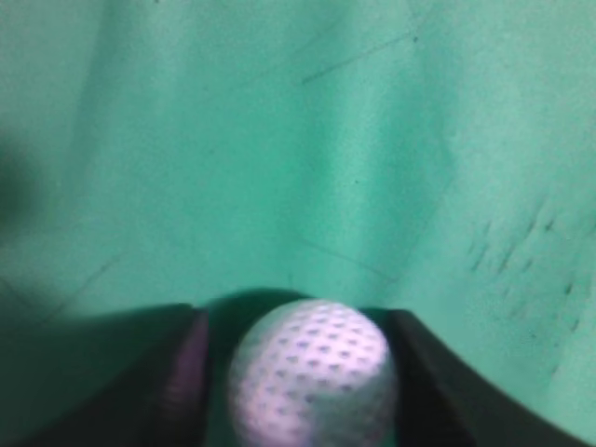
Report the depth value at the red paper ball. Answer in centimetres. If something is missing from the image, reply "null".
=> null
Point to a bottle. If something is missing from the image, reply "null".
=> null
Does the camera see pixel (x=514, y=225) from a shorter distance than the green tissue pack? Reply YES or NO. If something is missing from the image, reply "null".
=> null
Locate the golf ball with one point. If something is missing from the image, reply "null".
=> (x=316, y=373)
